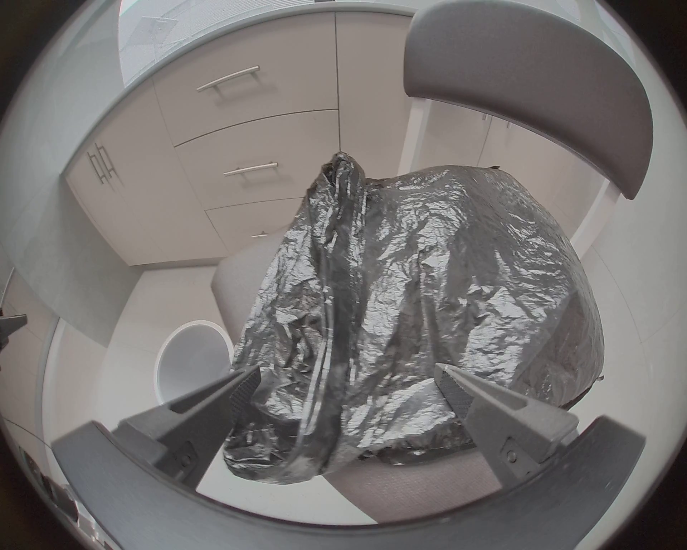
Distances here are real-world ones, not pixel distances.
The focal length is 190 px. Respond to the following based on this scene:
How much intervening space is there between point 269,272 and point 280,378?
9.4cm

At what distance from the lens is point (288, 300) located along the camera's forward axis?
0.133 meters

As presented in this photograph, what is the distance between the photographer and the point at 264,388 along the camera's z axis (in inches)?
3.63

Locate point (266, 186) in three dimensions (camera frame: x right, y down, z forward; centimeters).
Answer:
(-21.4, -24.6, 46.5)

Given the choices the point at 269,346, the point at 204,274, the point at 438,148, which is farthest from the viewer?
the point at 204,274

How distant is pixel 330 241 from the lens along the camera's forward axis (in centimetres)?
18.0

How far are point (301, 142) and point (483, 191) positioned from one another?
1.303 ft

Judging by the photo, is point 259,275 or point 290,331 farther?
point 259,275

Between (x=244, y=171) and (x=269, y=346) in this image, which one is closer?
(x=269, y=346)

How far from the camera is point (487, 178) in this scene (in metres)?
0.190

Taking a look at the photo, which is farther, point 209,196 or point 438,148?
point 209,196

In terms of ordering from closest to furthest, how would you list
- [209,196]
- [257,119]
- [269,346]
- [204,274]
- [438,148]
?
[269,346]
[257,119]
[438,148]
[209,196]
[204,274]

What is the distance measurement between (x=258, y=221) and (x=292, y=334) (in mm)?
542

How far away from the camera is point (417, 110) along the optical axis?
24.7 centimetres

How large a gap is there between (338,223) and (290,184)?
1.173 ft

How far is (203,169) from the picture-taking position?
0.396 m

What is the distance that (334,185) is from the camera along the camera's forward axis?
235 mm

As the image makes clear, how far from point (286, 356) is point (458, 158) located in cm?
57.5

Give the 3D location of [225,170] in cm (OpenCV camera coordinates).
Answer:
(-32.0, -28.3, 41.3)

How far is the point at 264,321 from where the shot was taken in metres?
0.130

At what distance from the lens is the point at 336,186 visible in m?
0.219

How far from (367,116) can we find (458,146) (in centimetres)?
24.5

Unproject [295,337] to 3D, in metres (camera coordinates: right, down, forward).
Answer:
(-0.032, 0.041, 0.118)
